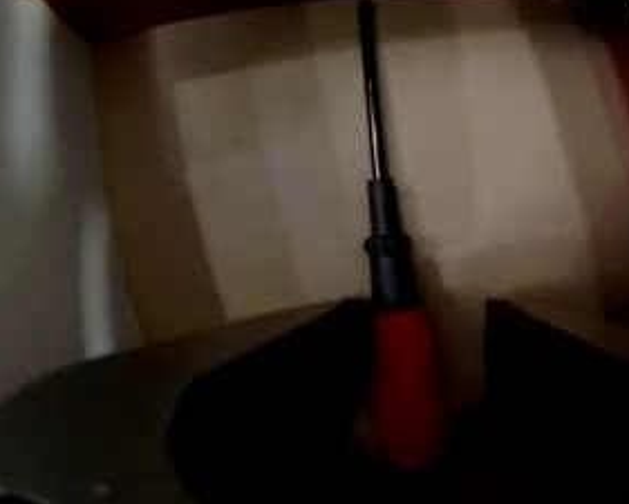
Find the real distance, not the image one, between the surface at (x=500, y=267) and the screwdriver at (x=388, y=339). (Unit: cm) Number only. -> 3.9
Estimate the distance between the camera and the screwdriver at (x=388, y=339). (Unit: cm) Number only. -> 10.1
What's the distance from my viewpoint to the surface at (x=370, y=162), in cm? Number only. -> 8.6
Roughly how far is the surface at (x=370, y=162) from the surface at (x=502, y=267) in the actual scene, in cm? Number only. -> 5.1
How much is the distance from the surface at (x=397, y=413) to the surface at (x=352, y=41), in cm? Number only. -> 11.0
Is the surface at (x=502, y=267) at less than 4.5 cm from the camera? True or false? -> false
